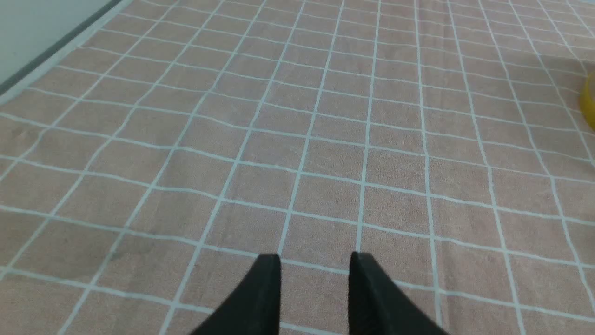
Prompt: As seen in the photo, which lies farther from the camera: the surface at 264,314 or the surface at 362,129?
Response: the surface at 362,129

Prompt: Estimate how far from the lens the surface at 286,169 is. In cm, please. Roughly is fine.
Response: ~31 centimeters

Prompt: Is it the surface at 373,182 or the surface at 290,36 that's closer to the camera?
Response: the surface at 373,182

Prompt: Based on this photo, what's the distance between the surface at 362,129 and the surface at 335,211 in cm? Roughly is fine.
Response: ~10 centimeters

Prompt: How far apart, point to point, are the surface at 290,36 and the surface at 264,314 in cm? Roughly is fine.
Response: ~42 centimeters

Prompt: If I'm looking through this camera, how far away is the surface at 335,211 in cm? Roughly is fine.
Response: ~28 centimeters

